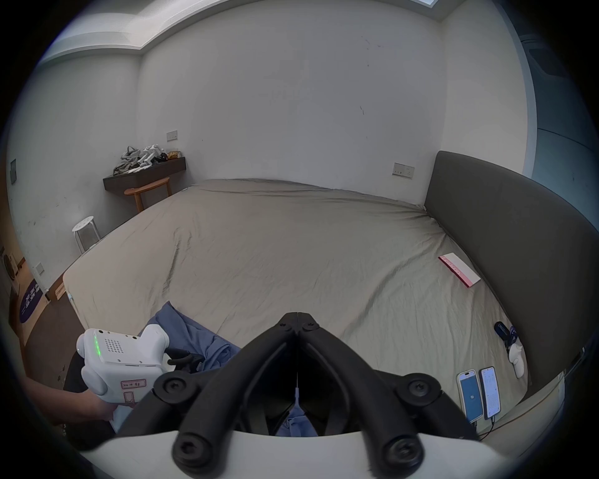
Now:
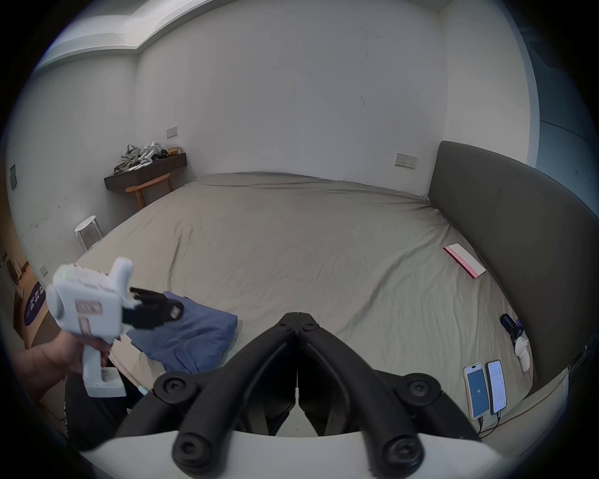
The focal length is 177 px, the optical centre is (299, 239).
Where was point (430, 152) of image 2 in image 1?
[427, 162]
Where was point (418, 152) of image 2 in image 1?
[416, 162]
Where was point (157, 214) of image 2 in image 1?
[155, 218]
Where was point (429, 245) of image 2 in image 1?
[424, 255]
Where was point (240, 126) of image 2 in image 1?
[240, 132]
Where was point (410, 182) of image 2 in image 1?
[406, 191]
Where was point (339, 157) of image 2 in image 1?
[337, 166]
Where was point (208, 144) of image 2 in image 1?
[207, 149]
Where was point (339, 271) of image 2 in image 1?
[335, 280]
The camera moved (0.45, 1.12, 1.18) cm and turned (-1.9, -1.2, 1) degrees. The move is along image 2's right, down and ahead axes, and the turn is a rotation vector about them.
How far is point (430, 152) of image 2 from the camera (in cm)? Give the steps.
Same point in image 1: (427, 162)
Lens distortion: too large to triangulate
Depth by eye ≈ 102.6 cm
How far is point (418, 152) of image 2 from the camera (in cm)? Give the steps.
Same point in image 1: (416, 162)
Lens distortion: too large to triangulate
Depth by eye ≈ 105.6 cm
